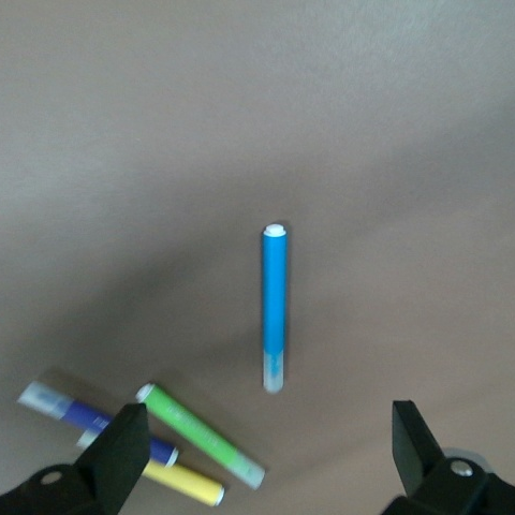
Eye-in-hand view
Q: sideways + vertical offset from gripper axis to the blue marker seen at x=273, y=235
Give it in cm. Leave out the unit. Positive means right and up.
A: -0.6, 6.1
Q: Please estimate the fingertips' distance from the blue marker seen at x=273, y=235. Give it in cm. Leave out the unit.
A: 14.4
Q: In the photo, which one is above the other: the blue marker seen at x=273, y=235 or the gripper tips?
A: the blue marker seen at x=273, y=235
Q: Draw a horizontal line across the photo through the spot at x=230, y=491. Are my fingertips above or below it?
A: above
